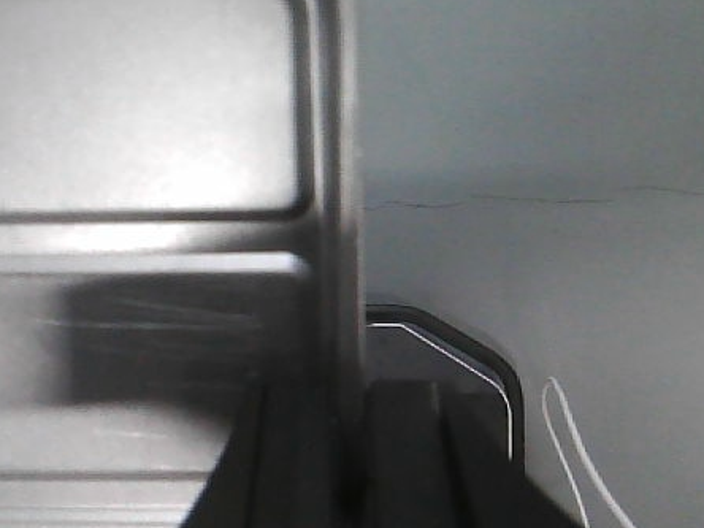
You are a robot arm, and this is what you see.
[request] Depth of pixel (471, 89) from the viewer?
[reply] Roughly 95.7 cm from the viewpoint.
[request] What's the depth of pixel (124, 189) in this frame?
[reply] I'd say 13.1 cm.
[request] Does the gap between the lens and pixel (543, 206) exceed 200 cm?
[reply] no
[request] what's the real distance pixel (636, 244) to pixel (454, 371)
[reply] ~30.4 cm
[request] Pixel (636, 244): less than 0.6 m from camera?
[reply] no
